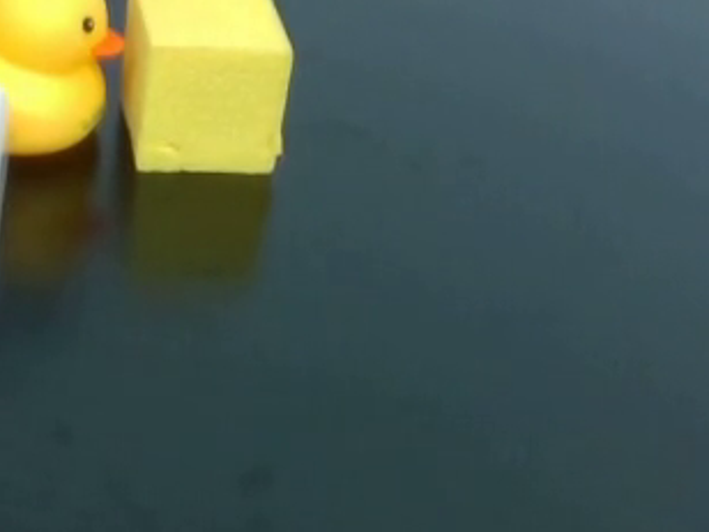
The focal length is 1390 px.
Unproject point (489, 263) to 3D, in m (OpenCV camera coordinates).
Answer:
(0.036, -0.001, 0.377)

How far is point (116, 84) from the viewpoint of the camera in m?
0.402

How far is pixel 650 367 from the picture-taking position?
1.171 ft

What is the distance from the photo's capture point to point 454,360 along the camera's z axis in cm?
34.2

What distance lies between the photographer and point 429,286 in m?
0.363

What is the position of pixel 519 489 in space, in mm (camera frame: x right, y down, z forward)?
(37, 50, 313)

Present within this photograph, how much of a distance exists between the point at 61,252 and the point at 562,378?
0.127 metres

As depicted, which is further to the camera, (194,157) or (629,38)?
(629,38)

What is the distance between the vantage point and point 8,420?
29.3 centimetres

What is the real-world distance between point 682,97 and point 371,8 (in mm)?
107

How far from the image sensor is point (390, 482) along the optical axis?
305mm

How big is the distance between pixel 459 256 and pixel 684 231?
7.6cm

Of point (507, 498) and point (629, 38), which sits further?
point (629, 38)

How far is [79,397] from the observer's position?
0.994 ft

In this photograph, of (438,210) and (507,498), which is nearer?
(507,498)

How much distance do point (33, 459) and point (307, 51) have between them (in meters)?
0.197

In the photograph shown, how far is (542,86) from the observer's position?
0.458 m

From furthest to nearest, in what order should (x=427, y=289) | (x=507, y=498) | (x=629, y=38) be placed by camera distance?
(x=629, y=38) → (x=427, y=289) → (x=507, y=498)

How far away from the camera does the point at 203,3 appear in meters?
0.373

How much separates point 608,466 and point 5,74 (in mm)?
177

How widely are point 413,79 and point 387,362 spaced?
136 millimetres

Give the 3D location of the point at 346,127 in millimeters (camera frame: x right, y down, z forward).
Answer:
(-2, -41, 414)

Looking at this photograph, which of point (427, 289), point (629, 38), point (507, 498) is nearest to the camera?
point (507, 498)
